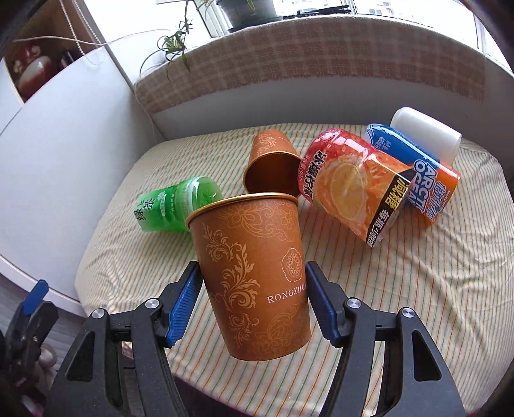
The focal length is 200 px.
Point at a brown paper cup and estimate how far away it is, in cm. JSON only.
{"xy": [251, 276], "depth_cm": 8.7}
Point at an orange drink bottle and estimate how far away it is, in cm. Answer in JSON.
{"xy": [353, 189], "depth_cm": 13.7}
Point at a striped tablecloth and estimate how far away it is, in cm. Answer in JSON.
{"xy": [402, 289], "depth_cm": 13.5}
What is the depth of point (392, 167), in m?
0.122
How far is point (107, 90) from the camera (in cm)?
37.7
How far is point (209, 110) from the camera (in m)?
0.467
